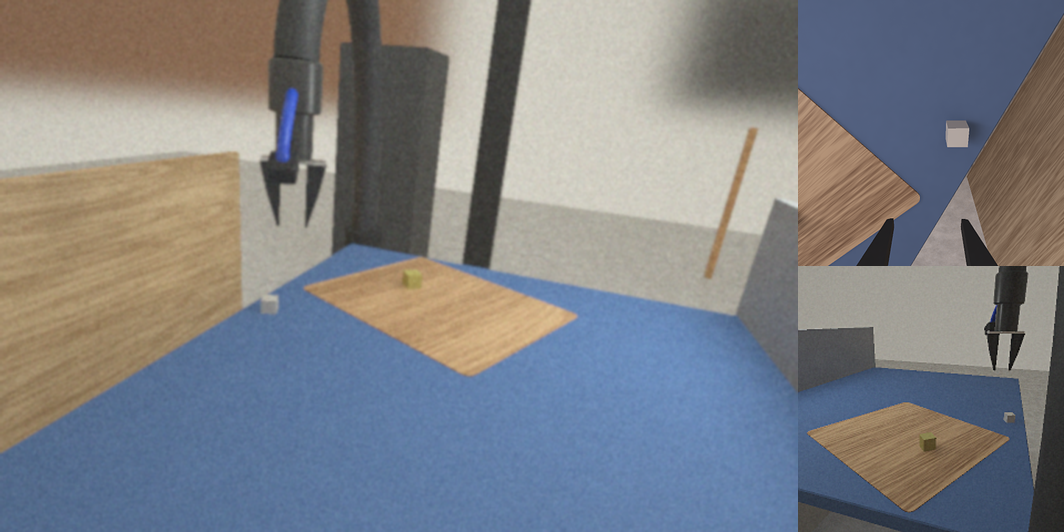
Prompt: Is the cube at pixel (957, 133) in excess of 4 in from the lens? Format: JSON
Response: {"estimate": true}

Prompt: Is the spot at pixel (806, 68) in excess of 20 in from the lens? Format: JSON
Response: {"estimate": false}

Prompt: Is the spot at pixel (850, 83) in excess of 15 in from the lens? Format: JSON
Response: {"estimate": false}

